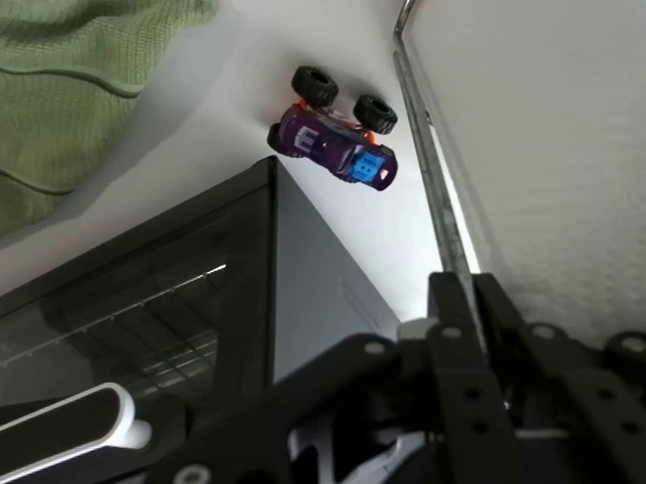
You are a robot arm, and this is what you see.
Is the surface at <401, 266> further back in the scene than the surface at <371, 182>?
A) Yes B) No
A
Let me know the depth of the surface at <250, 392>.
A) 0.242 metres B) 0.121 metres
A
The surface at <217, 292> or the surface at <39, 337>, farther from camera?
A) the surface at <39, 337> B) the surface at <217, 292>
A
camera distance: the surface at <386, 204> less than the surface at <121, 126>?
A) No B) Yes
A
